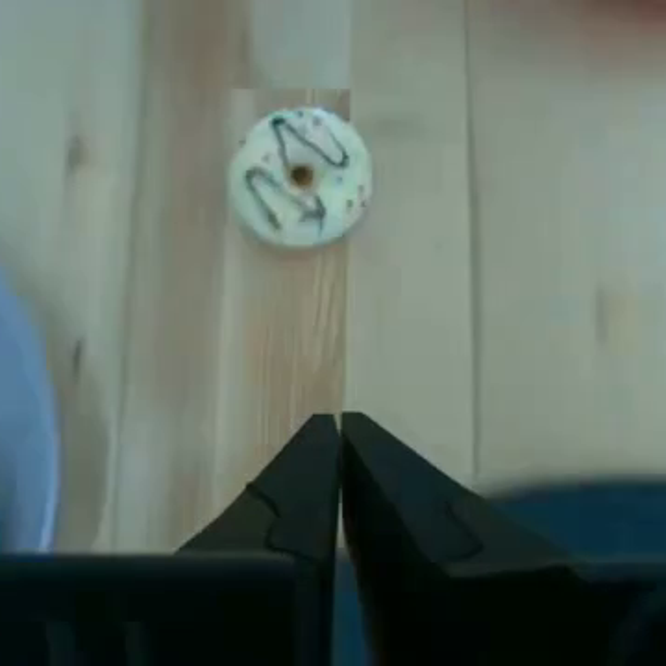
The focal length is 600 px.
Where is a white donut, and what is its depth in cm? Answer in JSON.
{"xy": [302, 167], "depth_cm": 20.2}
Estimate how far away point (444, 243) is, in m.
0.21
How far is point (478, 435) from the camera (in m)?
0.20
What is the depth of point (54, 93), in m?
0.23
